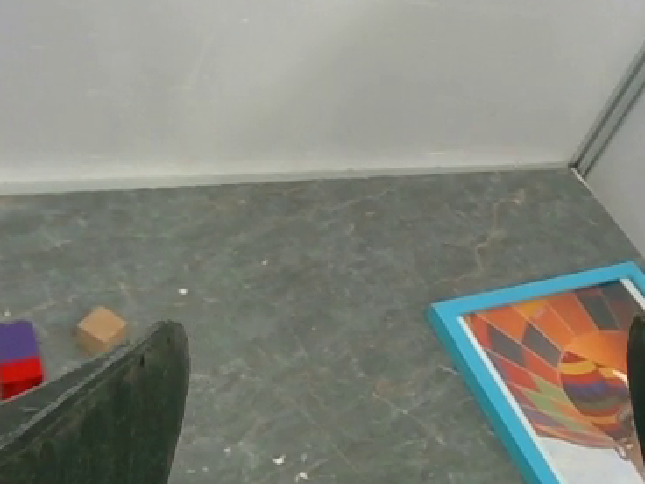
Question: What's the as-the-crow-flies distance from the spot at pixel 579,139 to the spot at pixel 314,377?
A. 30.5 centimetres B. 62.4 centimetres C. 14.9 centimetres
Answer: B

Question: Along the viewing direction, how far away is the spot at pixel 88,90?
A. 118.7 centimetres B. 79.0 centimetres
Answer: B

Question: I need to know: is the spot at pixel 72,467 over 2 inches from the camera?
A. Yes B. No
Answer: A

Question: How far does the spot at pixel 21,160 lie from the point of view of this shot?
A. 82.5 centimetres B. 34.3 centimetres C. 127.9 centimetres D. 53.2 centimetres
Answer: A

